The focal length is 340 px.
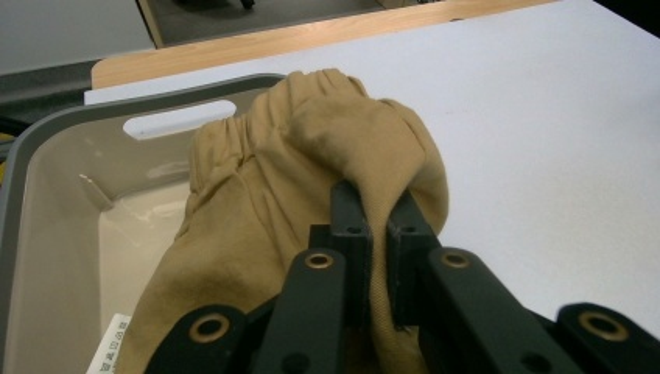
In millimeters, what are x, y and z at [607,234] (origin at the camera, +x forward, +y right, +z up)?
(304, 252, -43)

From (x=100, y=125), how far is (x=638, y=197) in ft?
1.59

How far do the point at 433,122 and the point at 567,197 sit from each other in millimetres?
151

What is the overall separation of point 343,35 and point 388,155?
463mm

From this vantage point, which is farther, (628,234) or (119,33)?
(119,33)

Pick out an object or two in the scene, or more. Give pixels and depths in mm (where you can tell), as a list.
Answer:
- white label (105, 351): 218 mm
- elastic waistband (301, 95)

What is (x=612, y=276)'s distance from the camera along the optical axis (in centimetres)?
27.9

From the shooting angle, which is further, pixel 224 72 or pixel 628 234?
pixel 224 72

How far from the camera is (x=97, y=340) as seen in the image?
221 mm

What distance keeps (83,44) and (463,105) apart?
1.43m

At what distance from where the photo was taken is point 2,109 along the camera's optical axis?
118.3cm

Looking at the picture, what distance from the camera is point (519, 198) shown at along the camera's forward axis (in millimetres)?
322

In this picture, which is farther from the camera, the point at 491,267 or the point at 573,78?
the point at 573,78

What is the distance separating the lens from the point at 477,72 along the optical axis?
44.3cm

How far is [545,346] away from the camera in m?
0.05

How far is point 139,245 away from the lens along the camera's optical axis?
266mm

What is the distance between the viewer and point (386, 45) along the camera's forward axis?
1.532ft

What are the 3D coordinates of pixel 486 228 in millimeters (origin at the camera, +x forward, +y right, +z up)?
(300, 139, -37)
